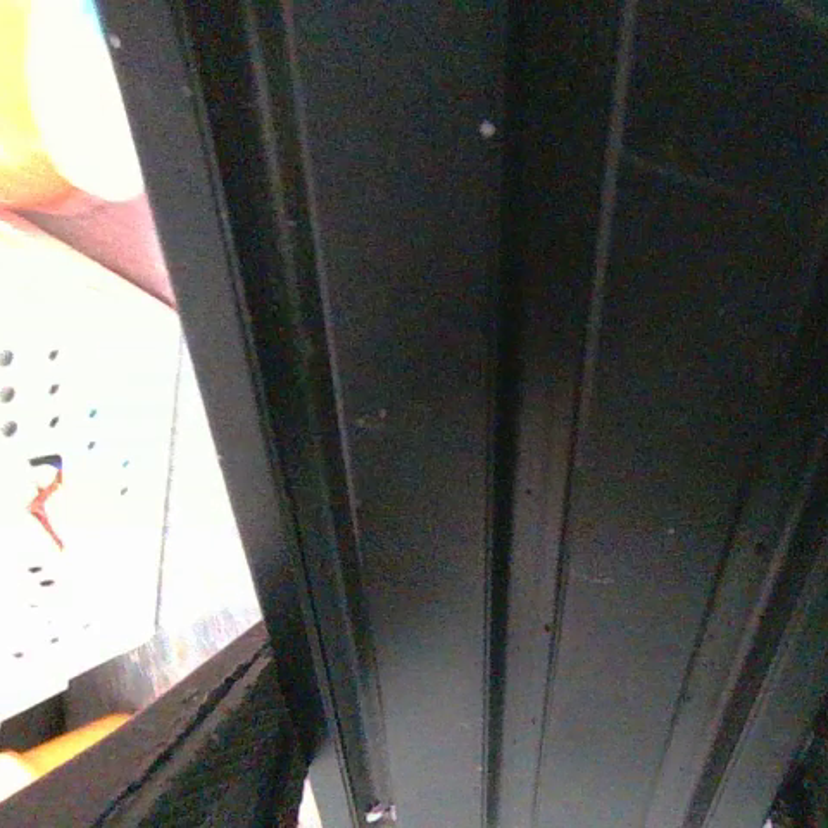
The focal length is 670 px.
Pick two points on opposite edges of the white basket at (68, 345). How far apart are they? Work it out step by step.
Real span ≈ 20.8 cm
Opposite edges: (70, 249), (70, 678)
Span in the image = 678 - 249 = 429 px
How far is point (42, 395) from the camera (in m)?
0.260
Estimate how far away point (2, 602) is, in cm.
27.6
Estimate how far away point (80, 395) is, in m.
0.274
